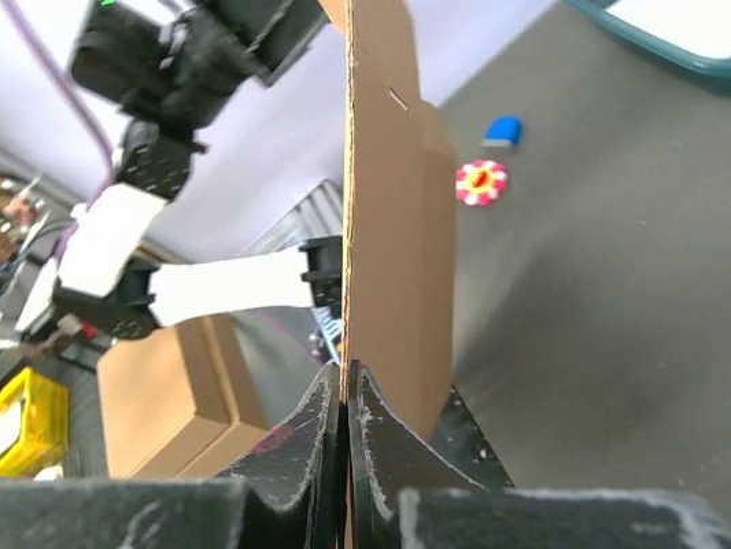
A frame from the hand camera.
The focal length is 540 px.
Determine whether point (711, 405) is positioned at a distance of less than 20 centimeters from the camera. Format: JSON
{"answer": false}

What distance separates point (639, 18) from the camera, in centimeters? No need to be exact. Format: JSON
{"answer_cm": 70}

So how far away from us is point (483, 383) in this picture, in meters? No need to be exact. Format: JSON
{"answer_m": 0.63}

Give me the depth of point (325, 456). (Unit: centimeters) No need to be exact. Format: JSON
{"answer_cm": 8}

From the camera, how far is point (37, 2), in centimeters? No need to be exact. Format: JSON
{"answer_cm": 65}

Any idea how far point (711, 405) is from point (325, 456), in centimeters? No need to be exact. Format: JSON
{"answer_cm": 53}

